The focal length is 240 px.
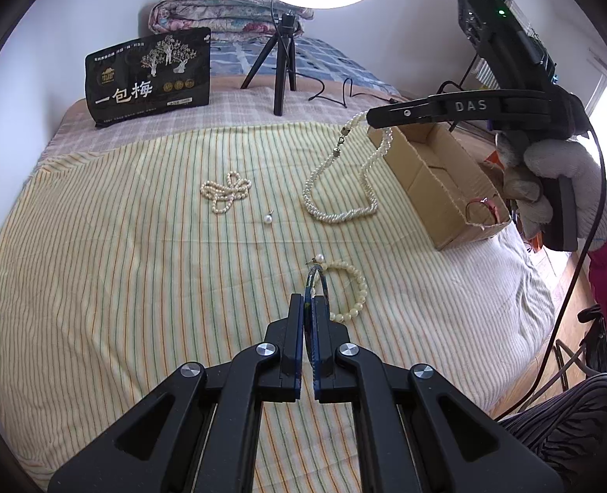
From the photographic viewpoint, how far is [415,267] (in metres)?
0.26

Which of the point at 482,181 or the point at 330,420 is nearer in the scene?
the point at 330,420

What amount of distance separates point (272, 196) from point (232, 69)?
0.52m

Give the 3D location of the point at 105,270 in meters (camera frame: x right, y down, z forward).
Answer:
(-0.189, 0.024, 0.172)

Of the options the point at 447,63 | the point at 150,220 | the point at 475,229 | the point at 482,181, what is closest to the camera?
the point at 150,220

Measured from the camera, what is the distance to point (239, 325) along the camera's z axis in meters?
0.19

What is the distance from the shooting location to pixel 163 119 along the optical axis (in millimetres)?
311

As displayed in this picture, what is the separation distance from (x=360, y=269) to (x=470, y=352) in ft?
0.56

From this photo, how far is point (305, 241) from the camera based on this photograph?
24.2 centimetres

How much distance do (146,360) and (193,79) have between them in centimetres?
41.2

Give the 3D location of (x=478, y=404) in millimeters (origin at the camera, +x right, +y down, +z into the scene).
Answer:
(199, 182, 175)

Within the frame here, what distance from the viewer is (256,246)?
228mm

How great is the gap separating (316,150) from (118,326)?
324mm

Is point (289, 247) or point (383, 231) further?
point (383, 231)

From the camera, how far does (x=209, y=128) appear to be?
0.31 meters

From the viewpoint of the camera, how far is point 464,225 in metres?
0.23

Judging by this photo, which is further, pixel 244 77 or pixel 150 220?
pixel 244 77

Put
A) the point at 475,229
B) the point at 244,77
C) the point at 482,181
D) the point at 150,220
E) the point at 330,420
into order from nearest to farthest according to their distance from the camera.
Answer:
the point at 330,420
the point at 150,220
the point at 475,229
the point at 482,181
the point at 244,77

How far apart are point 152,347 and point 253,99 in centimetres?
43.8

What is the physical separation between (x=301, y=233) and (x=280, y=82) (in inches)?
11.76

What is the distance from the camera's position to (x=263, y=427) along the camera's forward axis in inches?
5.78

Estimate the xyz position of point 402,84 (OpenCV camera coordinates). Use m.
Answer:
(0.853, -1.396, 1.605)

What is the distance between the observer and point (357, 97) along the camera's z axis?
50.5cm
